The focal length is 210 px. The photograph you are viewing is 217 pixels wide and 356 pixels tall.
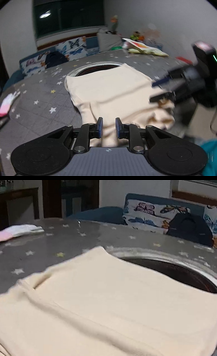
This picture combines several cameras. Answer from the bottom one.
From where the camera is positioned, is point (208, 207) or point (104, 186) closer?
point (208, 207)

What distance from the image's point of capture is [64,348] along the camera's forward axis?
18.0 cm

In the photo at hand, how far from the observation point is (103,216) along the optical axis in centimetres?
171.3

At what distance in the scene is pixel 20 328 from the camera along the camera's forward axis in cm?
20.1

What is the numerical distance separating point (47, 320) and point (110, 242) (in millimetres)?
360

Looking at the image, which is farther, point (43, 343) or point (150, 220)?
point (150, 220)

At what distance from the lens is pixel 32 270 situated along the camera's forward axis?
37.4cm

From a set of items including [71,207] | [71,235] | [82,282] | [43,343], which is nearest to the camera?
[43,343]

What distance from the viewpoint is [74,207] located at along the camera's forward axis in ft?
11.453

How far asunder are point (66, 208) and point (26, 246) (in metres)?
2.986

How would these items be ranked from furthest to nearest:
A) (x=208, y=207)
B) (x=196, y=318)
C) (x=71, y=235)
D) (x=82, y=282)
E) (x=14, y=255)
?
(x=208, y=207), (x=71, y=235), (x=14, y=255), (x=82, y=282), (x=196, y=318)

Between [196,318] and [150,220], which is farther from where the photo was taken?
[150,220]

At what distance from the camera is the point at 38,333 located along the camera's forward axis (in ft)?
0.645

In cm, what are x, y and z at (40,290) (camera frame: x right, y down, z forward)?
(-9.8, 3.0, 29.2)

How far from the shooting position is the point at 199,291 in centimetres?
32.1

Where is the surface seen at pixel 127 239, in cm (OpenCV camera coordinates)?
(5.2, -7.8, 57.0)

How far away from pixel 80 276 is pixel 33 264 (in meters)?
0.118

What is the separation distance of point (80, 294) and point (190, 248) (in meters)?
0.384

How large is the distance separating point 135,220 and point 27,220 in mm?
1769

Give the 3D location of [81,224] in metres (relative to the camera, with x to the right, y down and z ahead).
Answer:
(-0.094, -0.159, 0.735)

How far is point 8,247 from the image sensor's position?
505 mm

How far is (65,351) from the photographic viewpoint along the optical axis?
177 millimetres

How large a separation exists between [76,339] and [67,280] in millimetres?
150
